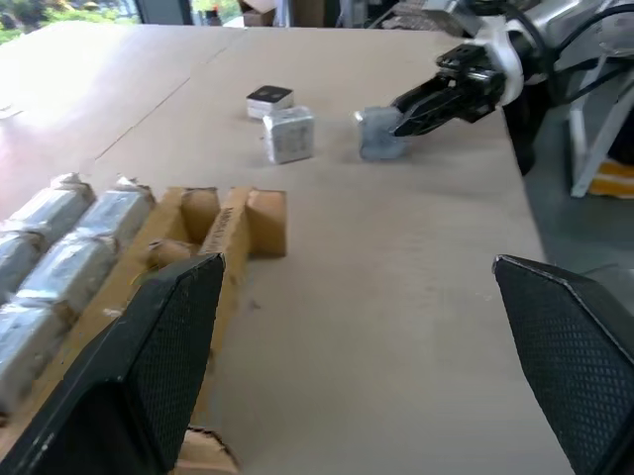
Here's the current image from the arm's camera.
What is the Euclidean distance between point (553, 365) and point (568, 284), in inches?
roughly 0.6 in

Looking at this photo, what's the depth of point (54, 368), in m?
Looks like 0.169 m.

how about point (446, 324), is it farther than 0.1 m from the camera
yes

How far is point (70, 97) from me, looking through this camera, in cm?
Close to 47.5 cm.

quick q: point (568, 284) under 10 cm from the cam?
yes

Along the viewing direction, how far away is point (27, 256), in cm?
21.7 cm.

